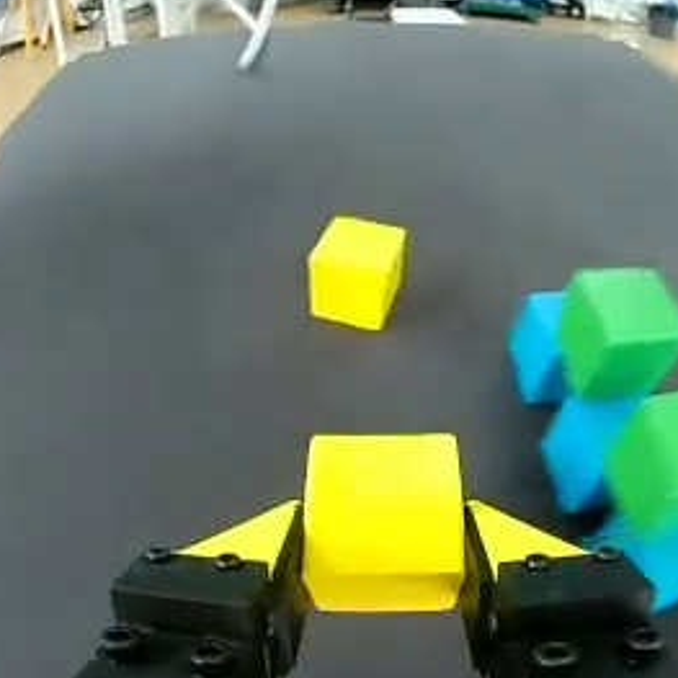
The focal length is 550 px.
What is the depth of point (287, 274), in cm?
24.1
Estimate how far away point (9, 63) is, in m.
2.841
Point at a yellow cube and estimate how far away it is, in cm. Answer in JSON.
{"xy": [354, 266], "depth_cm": 20.3}
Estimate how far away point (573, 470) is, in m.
0.163
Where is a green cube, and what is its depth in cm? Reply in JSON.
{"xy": [625, 331], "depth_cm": 14.7}
